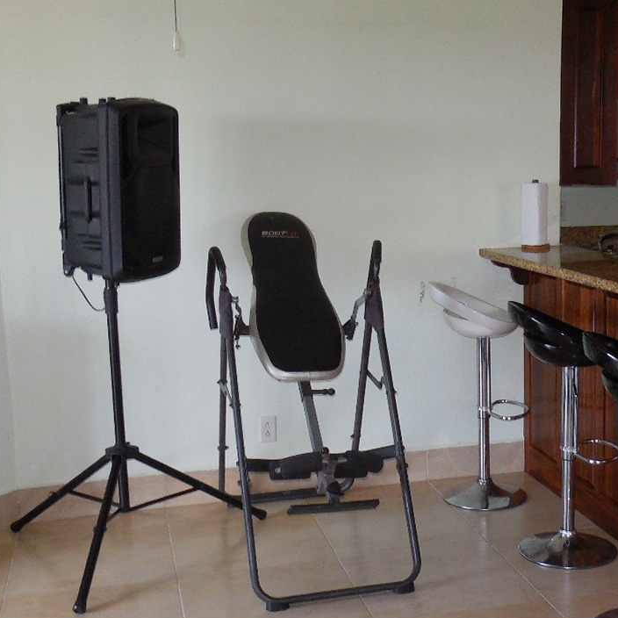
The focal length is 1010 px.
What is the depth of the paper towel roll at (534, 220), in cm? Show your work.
Opposite edges: (533, 179), (536, 252)
Physical size ≈ 33.6 cm
Size in pixels = √((536 − 533)² + (252 − 179)²) = 73 px
Depth = focal length × physical size / size in pixels = 1010 × 33.6 / 73 = 464.9 cm
